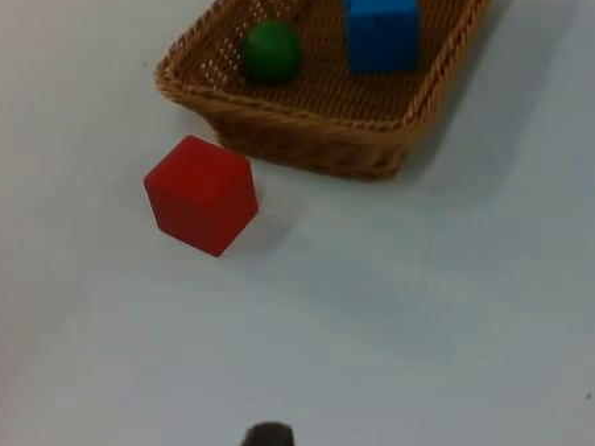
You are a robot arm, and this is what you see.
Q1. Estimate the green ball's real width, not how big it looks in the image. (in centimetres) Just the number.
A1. 4.3

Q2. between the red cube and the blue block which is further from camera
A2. blue block

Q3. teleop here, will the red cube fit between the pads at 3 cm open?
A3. No

